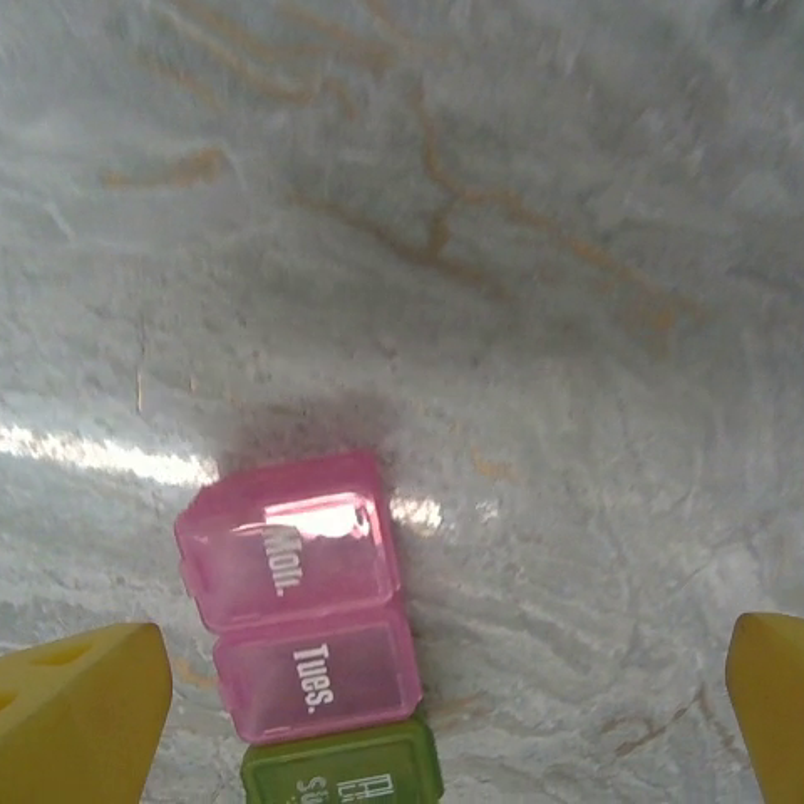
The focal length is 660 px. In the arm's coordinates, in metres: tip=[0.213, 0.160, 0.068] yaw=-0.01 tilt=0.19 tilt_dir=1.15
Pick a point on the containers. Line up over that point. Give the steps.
Containers: at (307, 612)
Going straight down, the gripper lands at: (428, 491)
Offset right in the image ≈ -0.026 m
Offset up in the image ≈ -0.015 m
Image right, in the arm's axes = (cos(yaw), sin(yaw)) = (cos(-0.01), sin(-0.01)) = (1.000, -0.010)
Image up, in the arm's axes = (-sin(yaw), cos(yaw)) = (0.010, 1.000)
Move = offset right × image right + offset up × image up = -0.026 × (1.000, -0.010) + (-0.015) × (0.010, 1.000) = (-0.026, -0.015) m
Target = tip + move = (0.213, 0.160) + (-0.026, -0.015) = (0.187, 0.145) m
Length of the move = √((-0.026)² + (-0.015)²) = 0.030 m
Already lined up (within 0.02 m)? 0.030 ≥ 0.02, so no
